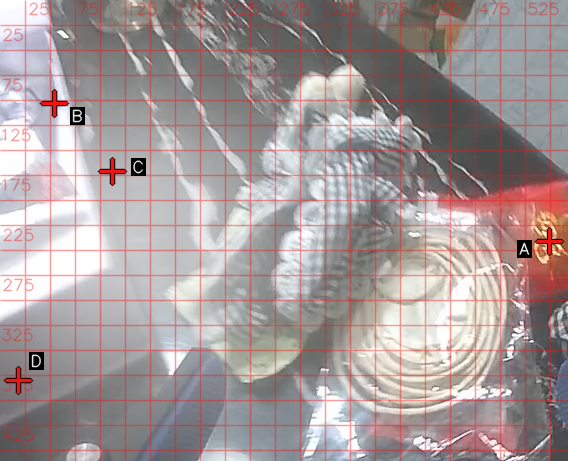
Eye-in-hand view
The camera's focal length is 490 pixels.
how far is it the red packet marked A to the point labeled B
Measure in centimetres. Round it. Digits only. 29
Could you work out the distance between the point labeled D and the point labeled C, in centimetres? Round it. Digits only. 14
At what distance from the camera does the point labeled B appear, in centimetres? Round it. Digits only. 27
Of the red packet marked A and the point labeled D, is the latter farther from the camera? nope
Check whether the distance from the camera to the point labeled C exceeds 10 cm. yep
